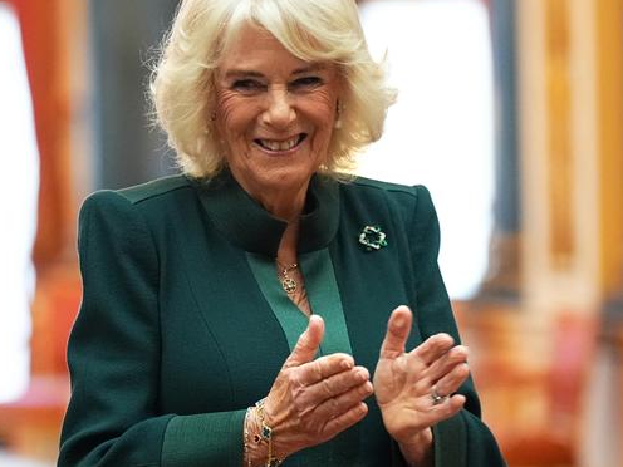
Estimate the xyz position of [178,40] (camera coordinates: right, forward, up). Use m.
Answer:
(-0.21, 5.00, 0.31)

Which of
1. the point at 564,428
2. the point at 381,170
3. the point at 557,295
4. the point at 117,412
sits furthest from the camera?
the point at 381,170

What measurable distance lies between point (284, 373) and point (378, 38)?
791 inches

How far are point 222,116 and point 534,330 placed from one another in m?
14.6

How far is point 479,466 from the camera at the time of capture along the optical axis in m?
4.96

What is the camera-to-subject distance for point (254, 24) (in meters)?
4.78

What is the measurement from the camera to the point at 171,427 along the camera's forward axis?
462 centimetres

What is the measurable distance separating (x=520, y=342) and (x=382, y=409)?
15.0 m

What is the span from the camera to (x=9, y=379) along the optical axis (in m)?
26.8

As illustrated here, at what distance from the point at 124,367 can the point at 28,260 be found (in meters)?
21.0

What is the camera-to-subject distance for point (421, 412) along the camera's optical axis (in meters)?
4.66

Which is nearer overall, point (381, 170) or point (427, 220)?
point (427, 220)

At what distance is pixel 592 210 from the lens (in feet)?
56.2

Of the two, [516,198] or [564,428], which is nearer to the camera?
[564,428]

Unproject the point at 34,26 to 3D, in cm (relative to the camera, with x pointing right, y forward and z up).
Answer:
(-224, 2549, 167)

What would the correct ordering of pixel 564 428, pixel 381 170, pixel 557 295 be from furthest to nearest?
pixel 381 170 > pixel 557 295 > pixel 564 428

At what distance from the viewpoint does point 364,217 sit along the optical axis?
5278 mm

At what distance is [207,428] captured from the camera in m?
4.59

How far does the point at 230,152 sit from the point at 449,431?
1.92ft

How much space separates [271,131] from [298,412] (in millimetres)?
584

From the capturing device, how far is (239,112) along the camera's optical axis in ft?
15.9

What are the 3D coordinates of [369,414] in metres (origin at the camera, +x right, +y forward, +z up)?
(0.09, 4.94, -0.28)

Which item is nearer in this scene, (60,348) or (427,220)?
(427,220)
